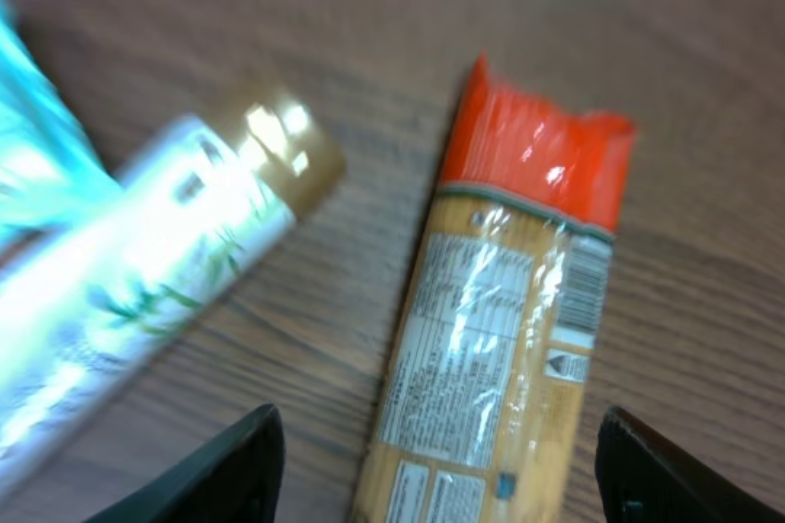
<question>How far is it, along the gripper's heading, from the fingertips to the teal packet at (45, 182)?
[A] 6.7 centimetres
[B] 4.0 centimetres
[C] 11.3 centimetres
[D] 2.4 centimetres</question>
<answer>A</answer>
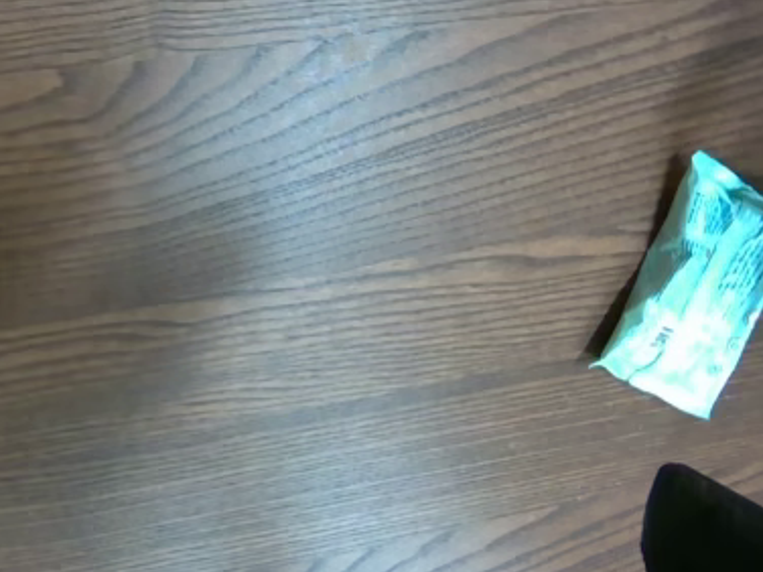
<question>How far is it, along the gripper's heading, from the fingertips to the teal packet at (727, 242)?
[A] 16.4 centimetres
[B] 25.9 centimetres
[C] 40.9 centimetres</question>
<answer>B</answer>
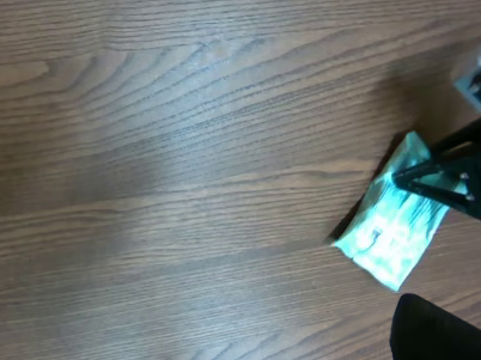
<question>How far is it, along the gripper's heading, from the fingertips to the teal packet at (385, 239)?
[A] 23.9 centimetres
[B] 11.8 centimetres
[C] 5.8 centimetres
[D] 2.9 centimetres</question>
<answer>A</answer>
